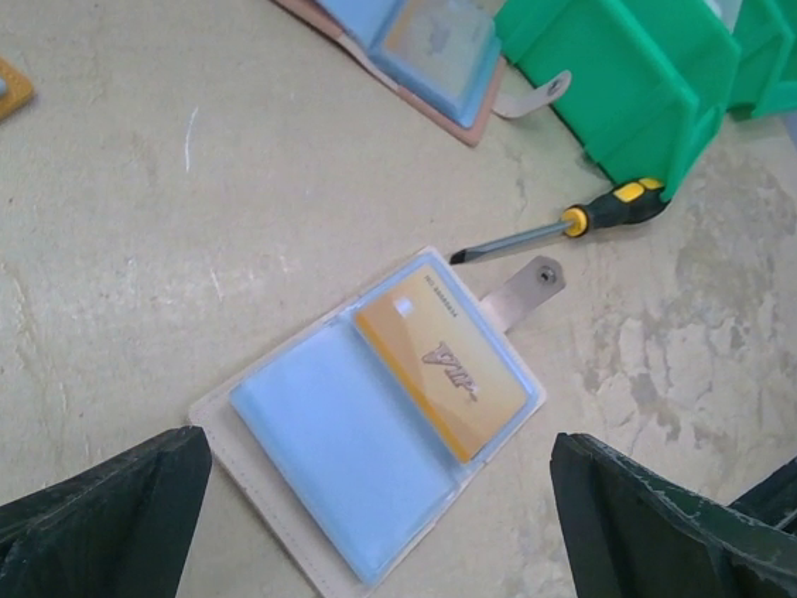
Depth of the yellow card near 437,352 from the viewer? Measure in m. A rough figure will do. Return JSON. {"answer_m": 0.29}
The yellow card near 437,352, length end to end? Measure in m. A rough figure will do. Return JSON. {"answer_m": 0.09}
